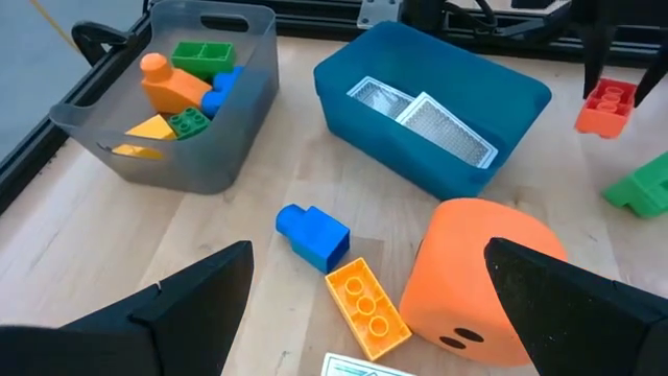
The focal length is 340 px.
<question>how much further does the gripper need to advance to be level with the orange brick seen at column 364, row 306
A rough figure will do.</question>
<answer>Roughly 10 cm.</answer>
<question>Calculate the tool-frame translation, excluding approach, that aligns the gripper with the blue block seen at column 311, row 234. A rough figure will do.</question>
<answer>3 cm to the left and 6 cm down.</answer>
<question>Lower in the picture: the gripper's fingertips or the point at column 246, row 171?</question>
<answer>The gripper's fingertips.</answer>
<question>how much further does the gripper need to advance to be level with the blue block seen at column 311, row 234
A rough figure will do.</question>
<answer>Roughly 13 cm.</answer>
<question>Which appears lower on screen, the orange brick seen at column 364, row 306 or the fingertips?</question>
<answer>The orange brick seen at column 364, row 306.</answer>
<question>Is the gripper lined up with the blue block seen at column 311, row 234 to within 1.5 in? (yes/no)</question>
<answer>No.</answer>
